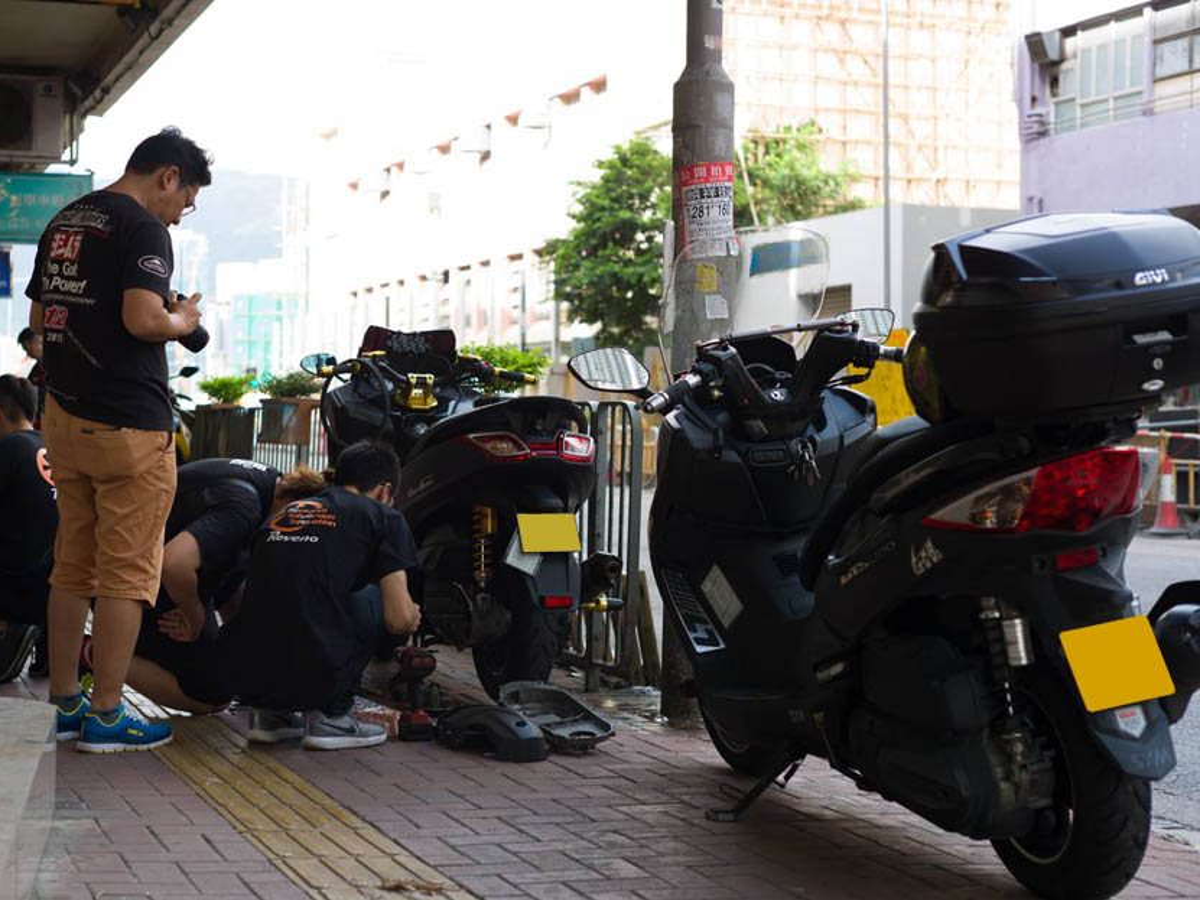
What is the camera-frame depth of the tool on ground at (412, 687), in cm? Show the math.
Edges: (415, 645), (413, 740)
True size across the view ≈ 36.8 cm
Size in the image = √((415 − 413)² + (740 − 645)²) = 95 px
Focal length ≈ 1700 px
Distance from the camera = focal length × true size ÷ size in the image = 1700 × 36.8 ÷ 95 = 658.5 cm
